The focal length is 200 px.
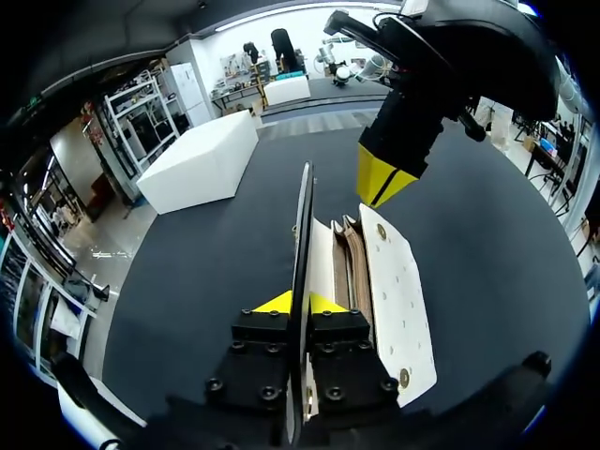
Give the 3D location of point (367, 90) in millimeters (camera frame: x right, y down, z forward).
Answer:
(537, -1045, 1237)

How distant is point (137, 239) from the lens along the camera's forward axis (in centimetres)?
201.2

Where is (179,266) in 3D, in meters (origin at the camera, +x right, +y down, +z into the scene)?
(-0.269, 0.097, 0.380)

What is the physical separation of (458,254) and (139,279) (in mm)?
713

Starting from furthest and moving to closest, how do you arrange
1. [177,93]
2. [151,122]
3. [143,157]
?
1. [177,93]
2. [151,122]
3. [143,157]

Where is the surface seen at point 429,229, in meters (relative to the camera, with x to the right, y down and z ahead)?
(0.249, 0.011, 0.321)

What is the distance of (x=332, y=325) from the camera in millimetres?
79

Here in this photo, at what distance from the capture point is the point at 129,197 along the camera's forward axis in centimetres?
253.3

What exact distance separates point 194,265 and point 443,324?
469 millimetres

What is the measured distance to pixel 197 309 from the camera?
0.988 ft

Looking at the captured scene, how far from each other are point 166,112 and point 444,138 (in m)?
4.57

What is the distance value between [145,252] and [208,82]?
574.6 cm

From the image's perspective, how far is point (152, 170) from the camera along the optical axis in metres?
0.47

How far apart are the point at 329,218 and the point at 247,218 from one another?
7.30 inches

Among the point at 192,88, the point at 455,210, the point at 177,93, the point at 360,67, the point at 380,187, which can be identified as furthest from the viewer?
the point at 192,88

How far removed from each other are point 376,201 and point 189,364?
1.166ft

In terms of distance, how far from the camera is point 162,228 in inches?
19.57

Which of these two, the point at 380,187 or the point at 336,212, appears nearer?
the point at 380,187

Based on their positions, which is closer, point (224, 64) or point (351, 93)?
point (351, 93)

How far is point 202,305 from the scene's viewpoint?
0.31m

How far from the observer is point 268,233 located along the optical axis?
15.56 inches

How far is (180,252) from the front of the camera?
410mm

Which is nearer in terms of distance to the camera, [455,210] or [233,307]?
[233,307]
